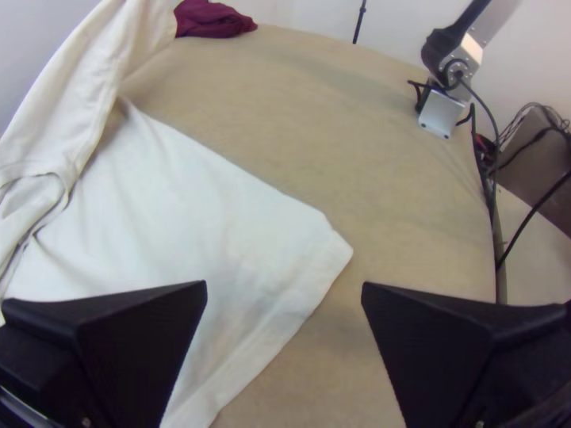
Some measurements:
From the camera's viewpoint, the farther of point (121, 144) and point (377, 399) is point (121, 144).
Checking point (368, 339) against point (362, 88), the one with less depth is point (368, 339).
From the lens, point (450, 212) is about 25.6 centimeters away.
Looking at point (464, 189) and point (103, 223), the camera sits closer to point (103, 223).
Straight-line distance, point (121, 144) to point (362, 88): 35.4 centimeters.
Going straight from point (377, 399) to point (450, 212) covers 20.4 centimeters.
